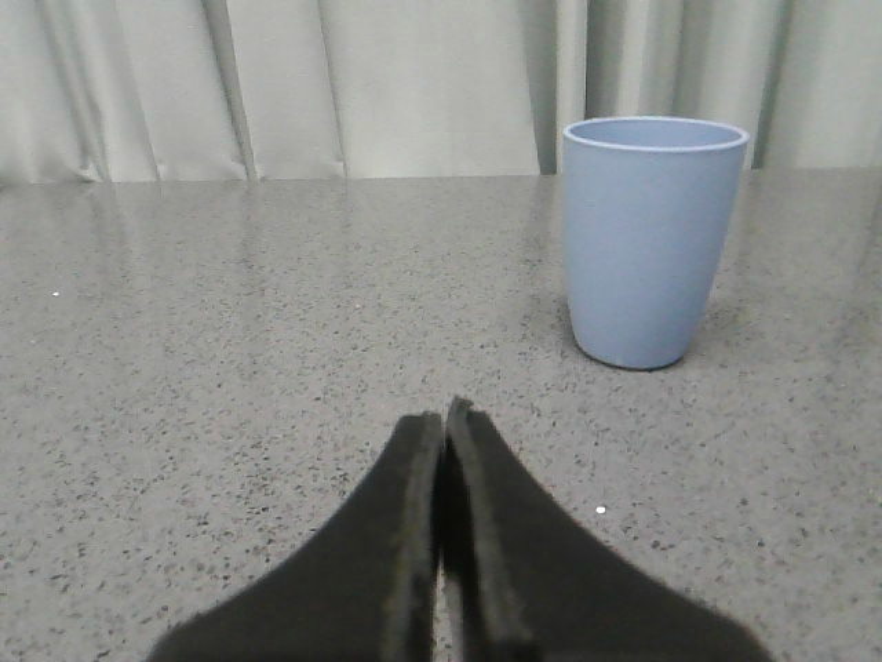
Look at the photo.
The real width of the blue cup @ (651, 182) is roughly 6.6 centimeters.
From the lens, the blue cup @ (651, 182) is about 26.9 centimeters away.
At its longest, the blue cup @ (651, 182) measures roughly 11.9 centimeters.
